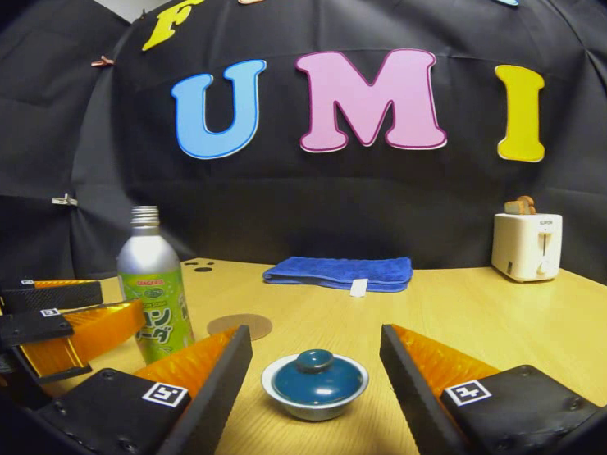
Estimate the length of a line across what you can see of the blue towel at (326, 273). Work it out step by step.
True span ≈ 36.8 cm
Edge pixels: (264, 273), (411, 274)
Span in pixels = √((411 − 264)² + (274 − 273)²) = 147 px
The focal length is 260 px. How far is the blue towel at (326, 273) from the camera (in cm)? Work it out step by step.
Depth = focal length × true span / span in pixels = 260 × 36.8 / 147 = 65.1 cm
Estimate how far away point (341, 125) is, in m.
0.650
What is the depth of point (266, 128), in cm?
69.0
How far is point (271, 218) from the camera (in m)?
0.770
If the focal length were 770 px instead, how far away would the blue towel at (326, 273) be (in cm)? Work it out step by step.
Depth = focal length × true span / span in pixels = 770 × 36.8 / 147 = 192.8 cm
